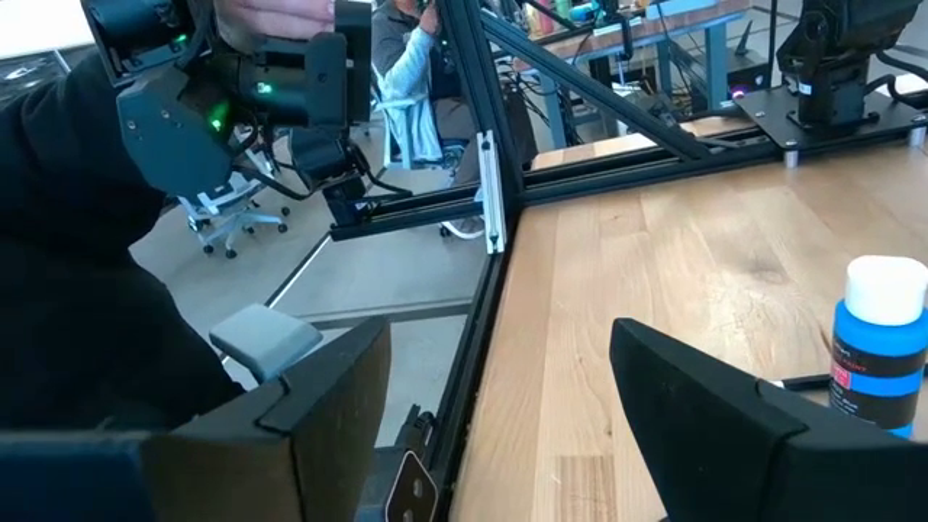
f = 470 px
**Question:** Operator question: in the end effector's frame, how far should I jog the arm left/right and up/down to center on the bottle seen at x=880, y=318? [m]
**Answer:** 0.176 m to the right; 0.043 m down.

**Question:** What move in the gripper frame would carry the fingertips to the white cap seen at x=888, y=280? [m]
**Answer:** 0.175 m to the right; 0.025 m down; 0.091 m forward.

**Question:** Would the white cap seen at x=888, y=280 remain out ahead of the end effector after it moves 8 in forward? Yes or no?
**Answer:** No.

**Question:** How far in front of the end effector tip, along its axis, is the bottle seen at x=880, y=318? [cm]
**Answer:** Approximately 9.0 cm.

